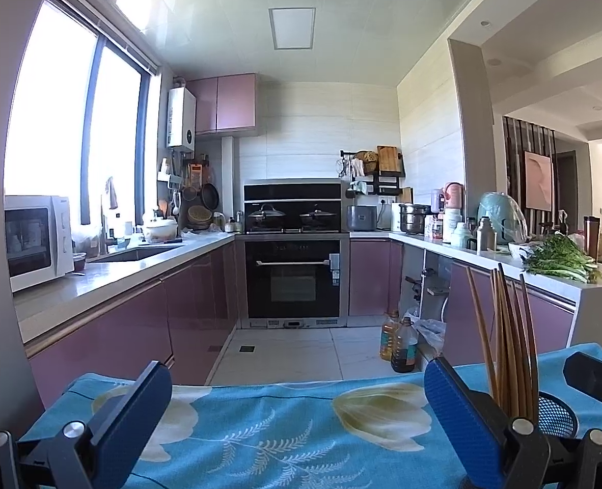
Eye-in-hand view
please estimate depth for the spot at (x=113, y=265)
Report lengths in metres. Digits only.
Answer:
1.017
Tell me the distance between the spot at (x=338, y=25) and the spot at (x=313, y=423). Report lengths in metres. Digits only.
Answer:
2.277
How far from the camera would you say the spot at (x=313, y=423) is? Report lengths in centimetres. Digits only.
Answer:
31.6
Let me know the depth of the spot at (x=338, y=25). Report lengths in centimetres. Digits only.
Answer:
177.5
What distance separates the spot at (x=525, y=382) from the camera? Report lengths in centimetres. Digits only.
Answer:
19.8
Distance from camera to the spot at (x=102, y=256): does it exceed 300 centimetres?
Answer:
No.
